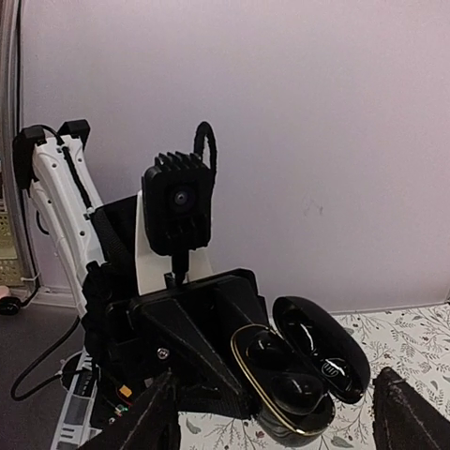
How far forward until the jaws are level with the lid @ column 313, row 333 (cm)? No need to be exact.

Approx. 3cm.

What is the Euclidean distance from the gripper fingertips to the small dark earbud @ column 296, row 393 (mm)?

Approx. 7mm.

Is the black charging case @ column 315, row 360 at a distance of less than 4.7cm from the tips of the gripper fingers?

Yes.

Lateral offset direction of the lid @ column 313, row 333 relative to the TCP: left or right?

Right.

